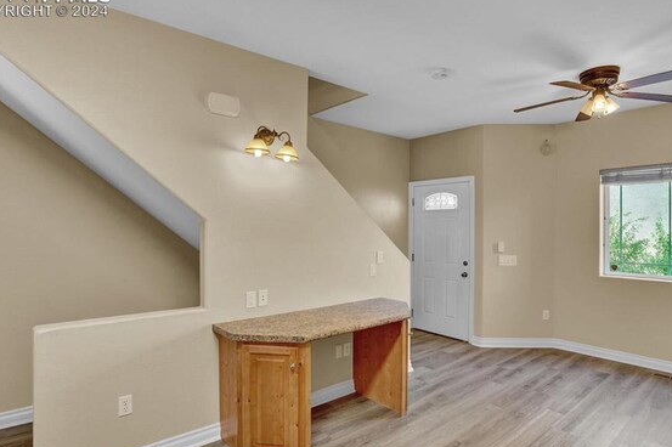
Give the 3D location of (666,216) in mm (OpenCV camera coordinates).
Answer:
(3499, -69, 4004)

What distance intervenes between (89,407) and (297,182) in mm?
1952

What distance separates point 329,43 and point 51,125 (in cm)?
196

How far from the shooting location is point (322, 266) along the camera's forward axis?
3268mm

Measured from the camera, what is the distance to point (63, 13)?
87.3 inches

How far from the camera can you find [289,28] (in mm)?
2553

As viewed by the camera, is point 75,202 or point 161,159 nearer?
point 161,159

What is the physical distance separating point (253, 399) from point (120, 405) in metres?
0.77

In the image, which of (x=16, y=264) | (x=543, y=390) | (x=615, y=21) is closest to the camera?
(x=615, y=21)

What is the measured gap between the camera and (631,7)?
2.23 metres

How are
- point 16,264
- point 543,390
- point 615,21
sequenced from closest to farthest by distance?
point 615,21 < point 16,264 < point 543,390

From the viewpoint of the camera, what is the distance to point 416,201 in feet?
18.3

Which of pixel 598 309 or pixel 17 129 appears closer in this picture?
pixel 17 129

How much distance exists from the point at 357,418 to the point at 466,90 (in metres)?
3.03

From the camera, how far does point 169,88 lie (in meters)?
2.55

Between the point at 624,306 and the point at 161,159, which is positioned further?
the point at 624,306

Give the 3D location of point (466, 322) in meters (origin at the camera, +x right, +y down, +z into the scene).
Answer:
(1.67, 1.28, 4.91)

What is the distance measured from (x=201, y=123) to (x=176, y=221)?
0.86 m

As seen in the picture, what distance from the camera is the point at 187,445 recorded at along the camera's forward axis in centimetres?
254

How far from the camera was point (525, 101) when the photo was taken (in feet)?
12.9

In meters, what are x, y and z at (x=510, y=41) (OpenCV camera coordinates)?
(1.21, -1.25, 2.68)

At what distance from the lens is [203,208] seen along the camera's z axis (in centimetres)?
261

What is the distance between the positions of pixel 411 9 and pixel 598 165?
130 inches
